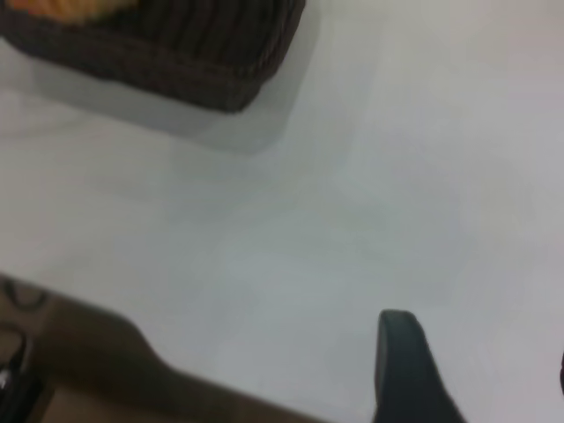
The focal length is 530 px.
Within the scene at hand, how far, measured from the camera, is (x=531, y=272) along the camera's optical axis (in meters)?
0.446

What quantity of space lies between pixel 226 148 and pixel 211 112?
0.041m

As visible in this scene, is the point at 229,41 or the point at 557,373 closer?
the point at 557,373

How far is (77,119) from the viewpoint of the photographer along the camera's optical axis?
0.492 m

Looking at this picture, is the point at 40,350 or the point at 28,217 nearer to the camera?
the point at 28,217

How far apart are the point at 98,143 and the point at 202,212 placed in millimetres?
117

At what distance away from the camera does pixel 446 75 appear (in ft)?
1.726

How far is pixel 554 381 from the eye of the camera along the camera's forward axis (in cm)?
41.1

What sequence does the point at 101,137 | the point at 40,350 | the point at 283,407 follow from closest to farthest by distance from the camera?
the point at 283,407
the point at 101,137
the point at 40,350

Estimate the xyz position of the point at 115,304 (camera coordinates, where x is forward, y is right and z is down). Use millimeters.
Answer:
(425, -128, 70)

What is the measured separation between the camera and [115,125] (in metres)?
0.491

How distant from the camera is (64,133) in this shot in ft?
1.594

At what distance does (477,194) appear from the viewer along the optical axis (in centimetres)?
47.4

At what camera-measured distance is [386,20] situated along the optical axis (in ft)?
1.811

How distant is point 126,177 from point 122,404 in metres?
0.860

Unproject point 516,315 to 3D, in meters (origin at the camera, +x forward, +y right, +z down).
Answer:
(0.431, 0.191, 0.080)

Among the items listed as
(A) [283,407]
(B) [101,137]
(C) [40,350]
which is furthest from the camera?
(C) [40,350]

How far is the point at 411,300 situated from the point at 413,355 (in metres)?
0.345

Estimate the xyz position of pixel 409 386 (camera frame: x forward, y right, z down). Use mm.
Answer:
(92, 22, 29)

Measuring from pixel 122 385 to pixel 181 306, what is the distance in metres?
0.864

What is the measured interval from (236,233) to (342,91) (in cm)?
17.7

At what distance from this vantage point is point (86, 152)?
0.479m

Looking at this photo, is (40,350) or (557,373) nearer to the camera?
(557,373)
